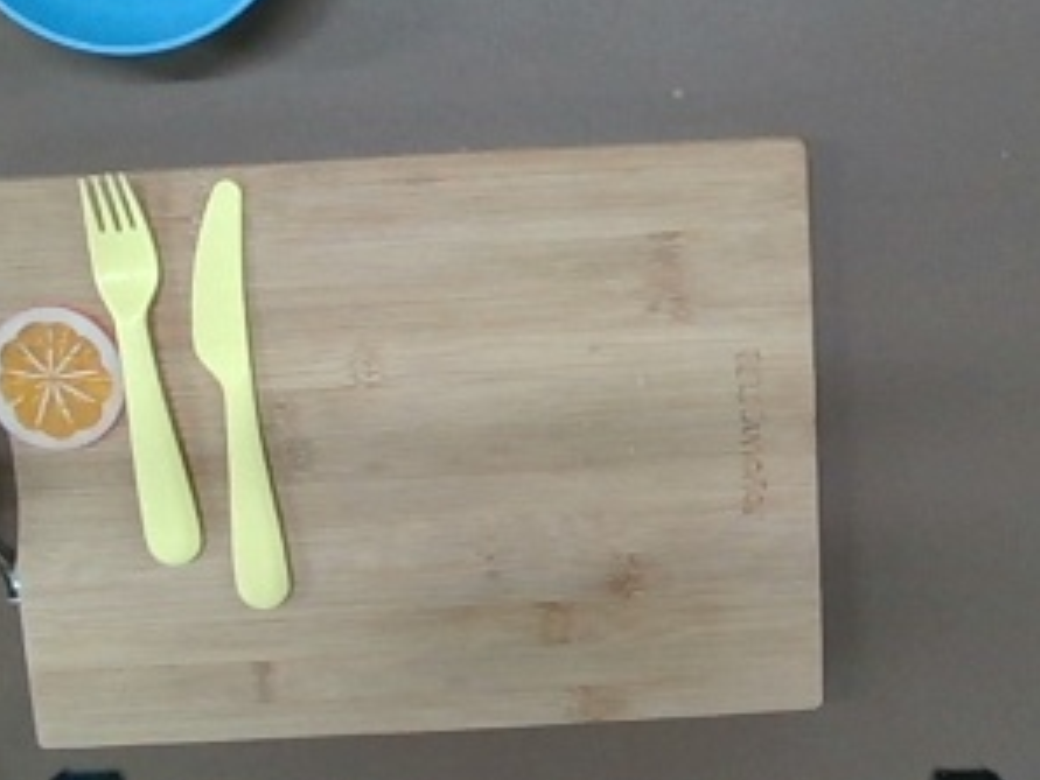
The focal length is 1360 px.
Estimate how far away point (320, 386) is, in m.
0.545
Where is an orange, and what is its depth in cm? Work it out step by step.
Position in the image: (50, 362)
Endpoints: (50, 309), (50, 449)
Size in pixels = 449 - 309 = 140 px
True size ≈ 5.7 cm
Distance = focal length * true size / size in pixels = 1360 * 5.7 / 140 = 55.4 cm
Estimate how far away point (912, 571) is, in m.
0.572
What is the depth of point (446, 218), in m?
0.536
